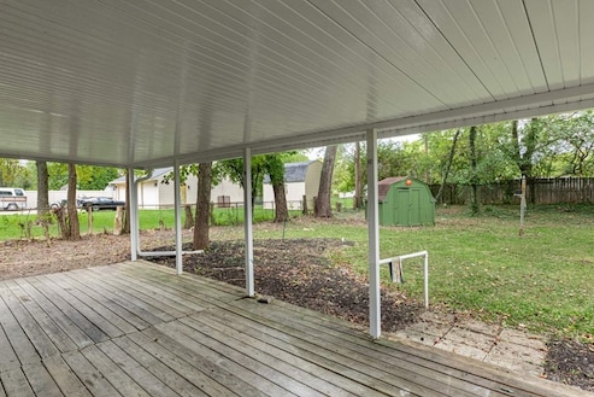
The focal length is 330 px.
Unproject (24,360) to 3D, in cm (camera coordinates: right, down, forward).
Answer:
(-229, 136, 252)

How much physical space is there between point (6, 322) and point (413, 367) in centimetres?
410

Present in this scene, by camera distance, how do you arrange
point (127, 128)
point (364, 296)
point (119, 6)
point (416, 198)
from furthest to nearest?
point (416, 198), point (364, 296), point (127, 128), point (119, 6)

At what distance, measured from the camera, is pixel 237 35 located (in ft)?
4.90

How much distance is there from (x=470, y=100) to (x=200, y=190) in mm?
5883

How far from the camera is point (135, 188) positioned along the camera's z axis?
21.3 ft

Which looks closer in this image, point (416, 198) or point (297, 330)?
point (297, 330)

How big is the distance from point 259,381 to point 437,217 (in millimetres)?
11417

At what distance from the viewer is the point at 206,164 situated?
24.7 ft

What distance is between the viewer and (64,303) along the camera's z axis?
154 inches

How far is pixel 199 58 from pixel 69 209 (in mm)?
8737

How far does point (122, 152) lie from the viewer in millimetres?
4939

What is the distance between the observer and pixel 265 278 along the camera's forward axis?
5423 mm

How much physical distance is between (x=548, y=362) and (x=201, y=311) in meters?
3.24

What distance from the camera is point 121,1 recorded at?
3.85ft

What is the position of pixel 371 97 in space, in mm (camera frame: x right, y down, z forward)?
(532, -746, 2494)

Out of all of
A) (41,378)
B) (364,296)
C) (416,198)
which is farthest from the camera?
(416,198)

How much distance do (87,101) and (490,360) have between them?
12.6 ft

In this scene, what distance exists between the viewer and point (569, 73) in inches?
84.6

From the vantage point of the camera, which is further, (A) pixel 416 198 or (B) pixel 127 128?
(A) pixel 416 198

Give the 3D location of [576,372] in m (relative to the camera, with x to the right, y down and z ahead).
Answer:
(2.09, 1.31, 2.75)

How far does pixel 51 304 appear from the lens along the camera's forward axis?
3858 mm

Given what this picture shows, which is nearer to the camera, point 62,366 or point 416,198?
point 62,366
